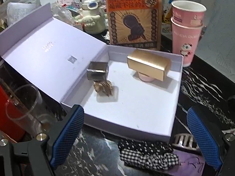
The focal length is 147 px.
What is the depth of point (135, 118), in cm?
30.1
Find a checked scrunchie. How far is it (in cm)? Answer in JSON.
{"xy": [149, 155], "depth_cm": 20.6}
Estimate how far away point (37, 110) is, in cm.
21.4
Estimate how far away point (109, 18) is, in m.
0.382
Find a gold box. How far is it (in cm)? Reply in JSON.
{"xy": [149, 65], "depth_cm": 34.0}
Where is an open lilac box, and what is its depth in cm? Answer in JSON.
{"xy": [165, 96], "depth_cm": 34.1}
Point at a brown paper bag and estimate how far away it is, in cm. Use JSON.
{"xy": [133, 14], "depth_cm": 38.7}
